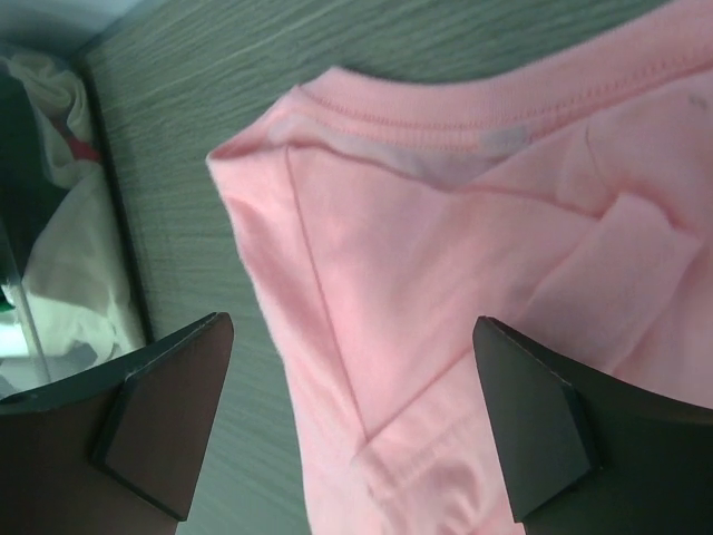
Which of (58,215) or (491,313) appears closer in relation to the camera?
(491,313)

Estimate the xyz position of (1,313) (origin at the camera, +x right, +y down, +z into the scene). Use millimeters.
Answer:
(-270, 35, 327)

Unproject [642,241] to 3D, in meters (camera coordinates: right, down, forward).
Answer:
(0.081, -0.007, 0.123)

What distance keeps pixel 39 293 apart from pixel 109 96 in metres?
0.147

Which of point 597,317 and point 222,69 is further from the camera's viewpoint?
point 222,69

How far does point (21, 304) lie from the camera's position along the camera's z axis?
293 millimetres

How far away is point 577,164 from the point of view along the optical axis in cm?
12.9

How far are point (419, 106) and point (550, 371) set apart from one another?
10.5 centimetres

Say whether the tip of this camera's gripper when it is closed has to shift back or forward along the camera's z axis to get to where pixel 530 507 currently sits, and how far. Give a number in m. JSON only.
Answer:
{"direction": "back", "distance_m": 0.052}

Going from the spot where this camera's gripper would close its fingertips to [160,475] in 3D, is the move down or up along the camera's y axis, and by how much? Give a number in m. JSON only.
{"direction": "down", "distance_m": 0.028}

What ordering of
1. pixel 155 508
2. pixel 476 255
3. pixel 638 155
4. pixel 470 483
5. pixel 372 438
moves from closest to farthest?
pixel 155 508 → pixel 638 155 → pixel 476 255 → pixel 470 483 → pixel 372 438

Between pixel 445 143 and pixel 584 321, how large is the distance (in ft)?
0.246

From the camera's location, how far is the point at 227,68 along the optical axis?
0.219m

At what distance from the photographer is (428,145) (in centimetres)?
15.8

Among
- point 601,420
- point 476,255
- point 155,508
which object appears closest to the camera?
point 601,420

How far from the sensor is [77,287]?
316 millimetres

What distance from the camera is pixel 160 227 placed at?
0.309 meters

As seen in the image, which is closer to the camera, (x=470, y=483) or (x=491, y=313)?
(x=491, y=313)

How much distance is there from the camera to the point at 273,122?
0.200 m

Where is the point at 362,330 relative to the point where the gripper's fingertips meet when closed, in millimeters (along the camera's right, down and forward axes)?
(5, 12, 55)

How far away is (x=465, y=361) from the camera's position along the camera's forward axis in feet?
0.564

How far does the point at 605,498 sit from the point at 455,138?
115 millimetres

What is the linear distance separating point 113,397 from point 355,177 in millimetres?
130

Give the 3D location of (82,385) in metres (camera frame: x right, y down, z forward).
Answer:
(-0.050, 0.022, 0.079)

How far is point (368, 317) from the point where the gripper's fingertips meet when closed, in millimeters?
51

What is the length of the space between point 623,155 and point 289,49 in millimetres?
141

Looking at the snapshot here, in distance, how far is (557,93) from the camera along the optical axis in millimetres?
127
